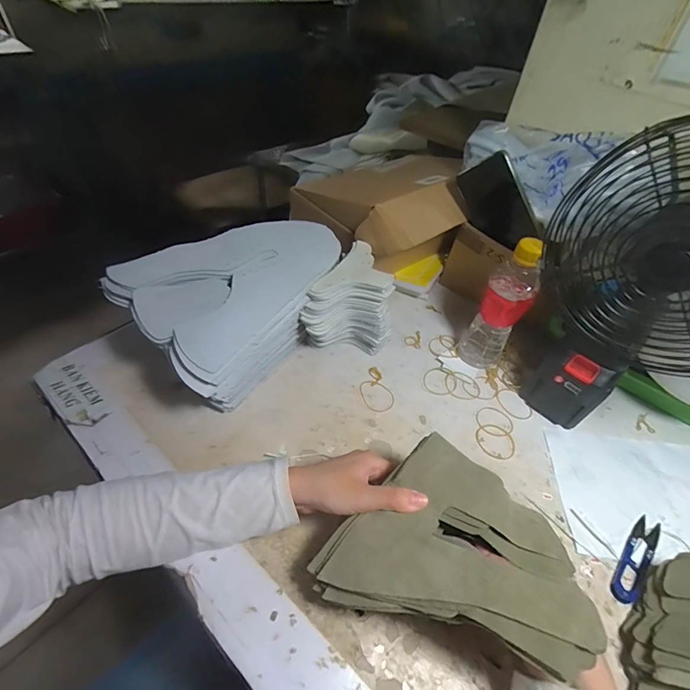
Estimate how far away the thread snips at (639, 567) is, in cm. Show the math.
Edges: (645, 516), (615, 600)
True size ≈ 8.9 cm
Size in pixels = √((645 − 615)² + (600 − 516)²) = 89 px
Focal length ≈ 380 px
Depth = focal length × true size ÷ size in pixels = 380 × 8.9 ÷ 89 = 38.0 cm
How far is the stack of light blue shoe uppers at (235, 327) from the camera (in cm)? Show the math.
Edges: (181, 381), (331, 231)
True size ≈ 28.3 cm
Size in pixels = √((331 − 181)² + (381 − 231)²) = 212 px
Depth = focal length × true size ÷ size in pixels = 380 × 28.3 ÷ 212 = 50.7 cm
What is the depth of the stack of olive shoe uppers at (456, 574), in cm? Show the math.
Edges: (362, 513), (576, 685)
True size ≈ 21.9 cm
Size in pixels = √((576 − 362)² + (685 − 513)²) = 275 px
Depth = focal length × true size ÷ size in pixels = 380 × 21.9 ÷ 275 = 30.3 cm
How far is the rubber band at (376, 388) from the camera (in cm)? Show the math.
Edges: (367, 370), (390, 409)
True size ≈ 5.9 cm
Size in pixels = √((390 − 367)² + (409 − 370)²) = 45 px
Depth = focal length × true size ÷ size in pixels = 380 × 5.9 ÷ 45 = 49.8 cm
